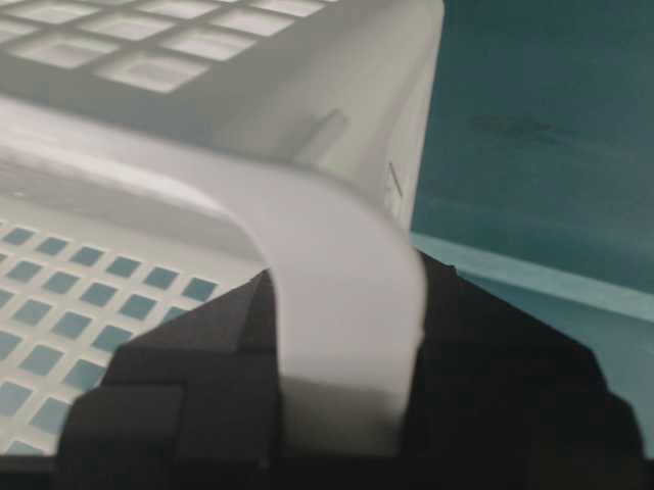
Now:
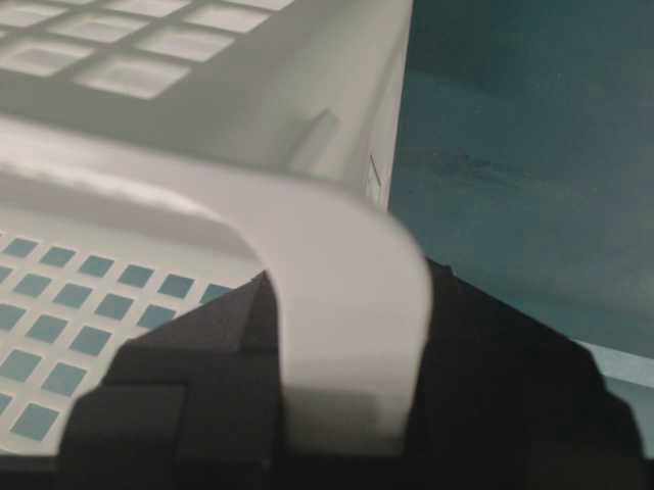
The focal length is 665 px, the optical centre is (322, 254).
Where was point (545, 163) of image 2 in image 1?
[604, 126]
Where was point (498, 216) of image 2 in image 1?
[560, 173]
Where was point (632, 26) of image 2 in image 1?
out of view
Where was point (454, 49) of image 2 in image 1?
[528, 26]
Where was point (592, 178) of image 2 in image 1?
[645, 138]
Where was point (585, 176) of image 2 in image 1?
[639, 136]
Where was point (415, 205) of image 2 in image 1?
[486, 164]
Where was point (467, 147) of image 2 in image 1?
[536, 112]
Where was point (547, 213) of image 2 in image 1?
[604, 170]
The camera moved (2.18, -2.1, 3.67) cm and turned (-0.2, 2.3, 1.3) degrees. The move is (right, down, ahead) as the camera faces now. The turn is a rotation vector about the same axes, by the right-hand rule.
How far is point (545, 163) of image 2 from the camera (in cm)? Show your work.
Same point in image 1: (604, 126)
Lens distortion: small
With the camera's turn undone = (604, 126) rotated by (0.2, -2.3, -1.3) degrees = (570, 120)
Parallax in y = 120 - 163 = -43 px
Pixels from centre = 120 - 254 = -134 px
Depth = (focal length * move down - pixels from centre * move ahead) / parallax = (665 * (-2.1) - (-134) * 3.67) / (-43) = (-1396.5 - (-491.78)) / (-43) = -904.72 / (-43) = 21.0 cm
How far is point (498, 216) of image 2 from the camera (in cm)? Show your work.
Same point in image 1: (560, 173)
Lens distortion: small
With the camera's turn undone = (560, 173) rotated by (0.2, -2.3, -1.3) degrees = (529, 167)
Parallax in y = 167 - 216 = -49 px
Pixels from centre = 167 - 254 = -87 px
Depth = (focal length * move down - pixels from centre * move ahead) / parallax = (665 * (-2.1) - (-87) * 3.67) / (-49) = (-1396.5 - (-319.29)) / (-49) = -1077.21 / (-49) = 22.0 cm
